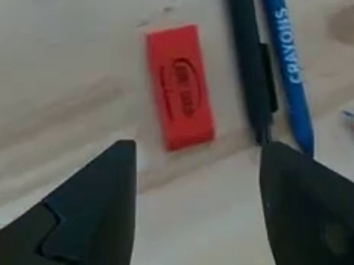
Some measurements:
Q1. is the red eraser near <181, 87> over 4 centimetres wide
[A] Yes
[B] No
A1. [B]

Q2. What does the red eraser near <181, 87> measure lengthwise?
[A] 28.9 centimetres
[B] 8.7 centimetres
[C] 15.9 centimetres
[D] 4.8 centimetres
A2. [D]

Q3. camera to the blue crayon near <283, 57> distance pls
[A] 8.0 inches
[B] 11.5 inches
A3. [A]

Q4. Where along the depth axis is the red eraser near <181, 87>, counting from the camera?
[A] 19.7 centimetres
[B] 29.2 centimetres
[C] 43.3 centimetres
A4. [A]

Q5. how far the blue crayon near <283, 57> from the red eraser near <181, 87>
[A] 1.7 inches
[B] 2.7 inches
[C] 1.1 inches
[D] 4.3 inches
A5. [A]

